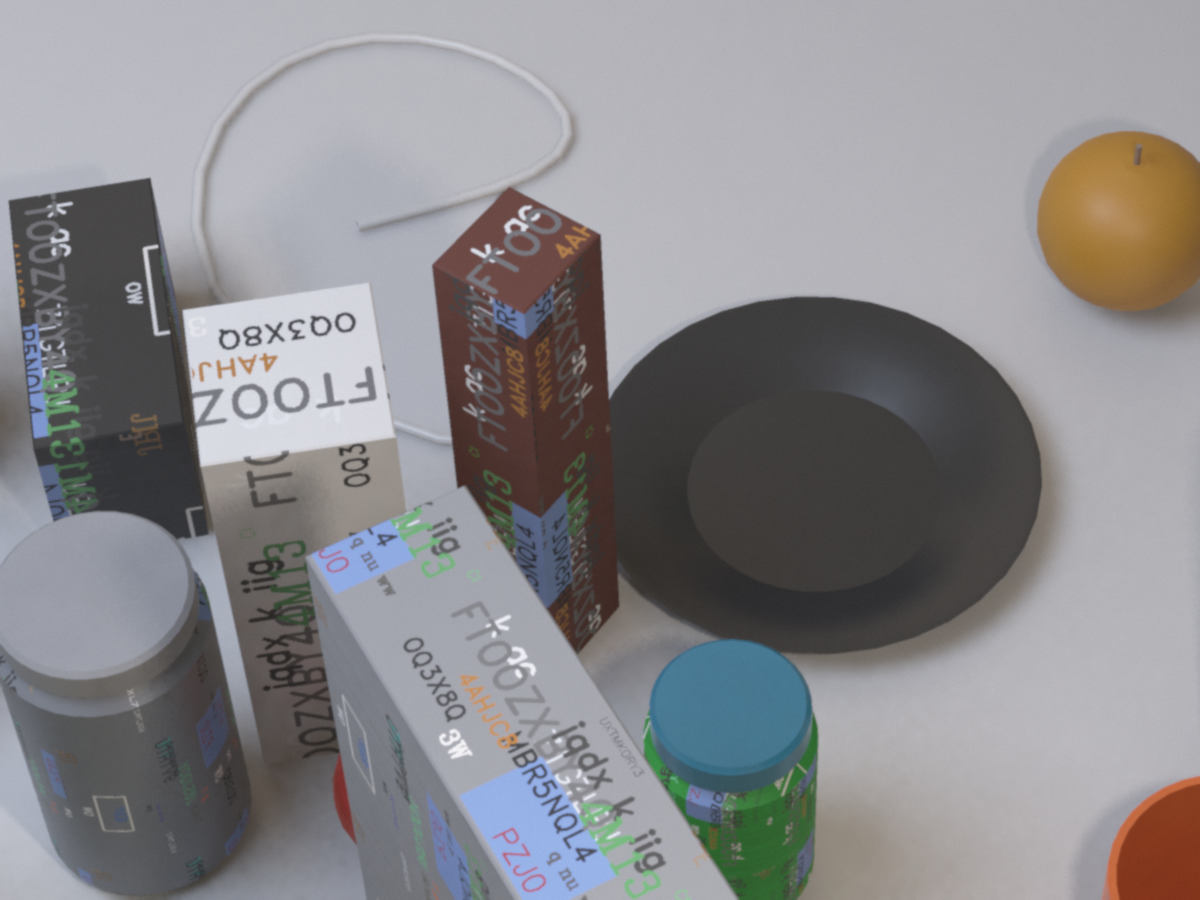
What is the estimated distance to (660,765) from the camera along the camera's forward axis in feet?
3.640

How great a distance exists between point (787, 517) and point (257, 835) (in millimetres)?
246

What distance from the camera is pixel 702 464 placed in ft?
4.254

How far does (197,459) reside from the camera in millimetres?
1304

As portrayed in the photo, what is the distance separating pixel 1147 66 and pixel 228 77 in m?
0.411

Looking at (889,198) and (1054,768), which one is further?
(889,198)

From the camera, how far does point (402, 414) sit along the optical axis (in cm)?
132.3

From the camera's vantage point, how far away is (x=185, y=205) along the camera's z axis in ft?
4.590

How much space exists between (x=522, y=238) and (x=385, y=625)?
0.760ft

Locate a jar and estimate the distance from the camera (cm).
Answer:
[740, 761], 108.9 cm

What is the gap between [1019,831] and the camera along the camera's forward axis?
1.191m

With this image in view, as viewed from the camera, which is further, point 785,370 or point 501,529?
point 785,370

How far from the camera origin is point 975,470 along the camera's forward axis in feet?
4.208

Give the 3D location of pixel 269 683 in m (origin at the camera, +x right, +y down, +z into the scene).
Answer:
(-0.121, 0.085, 1.178)

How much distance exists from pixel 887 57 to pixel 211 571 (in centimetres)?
39.6

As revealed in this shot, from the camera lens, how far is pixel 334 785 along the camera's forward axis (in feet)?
3.839

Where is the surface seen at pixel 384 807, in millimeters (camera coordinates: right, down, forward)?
(-64, 106, 957)

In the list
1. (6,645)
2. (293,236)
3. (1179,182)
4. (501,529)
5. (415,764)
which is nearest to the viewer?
(415,764)
